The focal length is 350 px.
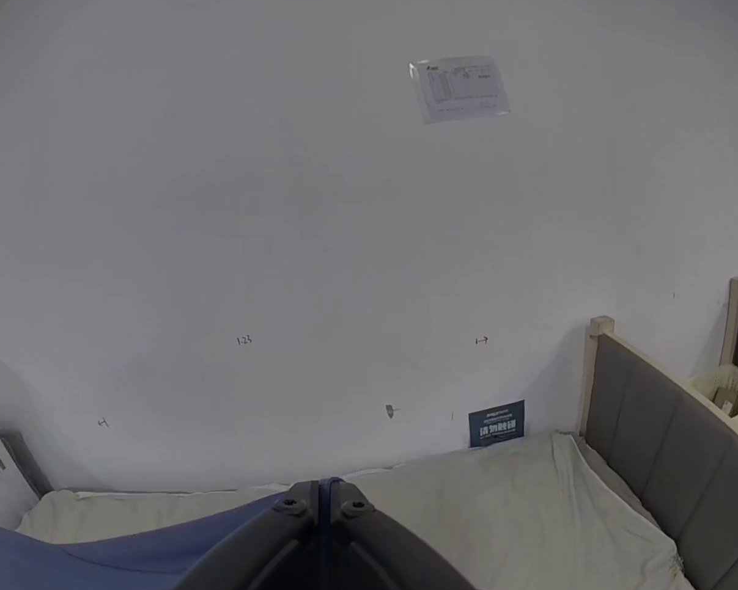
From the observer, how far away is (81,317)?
0.820 m

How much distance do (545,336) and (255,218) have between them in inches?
32.41

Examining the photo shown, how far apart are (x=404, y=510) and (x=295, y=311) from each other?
22.59 inches

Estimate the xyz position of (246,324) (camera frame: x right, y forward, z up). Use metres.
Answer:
(-0.315, 0.851, -0.072)

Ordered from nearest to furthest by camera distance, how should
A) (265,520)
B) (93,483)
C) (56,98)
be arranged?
(265,520) < (56,98) < (93,483)

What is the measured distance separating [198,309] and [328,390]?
0.411 metres

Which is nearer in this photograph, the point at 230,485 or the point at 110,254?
the point at 110,254

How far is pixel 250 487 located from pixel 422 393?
2.052ft

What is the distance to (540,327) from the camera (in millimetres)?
891

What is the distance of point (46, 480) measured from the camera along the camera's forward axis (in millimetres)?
974

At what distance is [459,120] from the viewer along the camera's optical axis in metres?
0.765

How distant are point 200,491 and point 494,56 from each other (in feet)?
5.164

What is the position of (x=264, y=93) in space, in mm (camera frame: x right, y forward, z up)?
(-233, 726, 491)

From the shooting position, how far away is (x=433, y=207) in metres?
0.810

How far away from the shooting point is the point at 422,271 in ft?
2.767

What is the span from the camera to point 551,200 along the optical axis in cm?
81.5

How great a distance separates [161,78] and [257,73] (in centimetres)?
26.5

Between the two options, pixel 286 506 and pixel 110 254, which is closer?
pixel 286 506

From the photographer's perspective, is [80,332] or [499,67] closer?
[499,67]

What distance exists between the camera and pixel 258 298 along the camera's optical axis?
0.838 metres

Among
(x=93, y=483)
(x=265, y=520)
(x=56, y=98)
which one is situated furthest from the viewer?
(x=93, y=483)

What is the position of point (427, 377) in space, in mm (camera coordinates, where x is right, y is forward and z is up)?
(160, 908, -218)

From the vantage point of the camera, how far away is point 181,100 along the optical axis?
71.2 centimetres
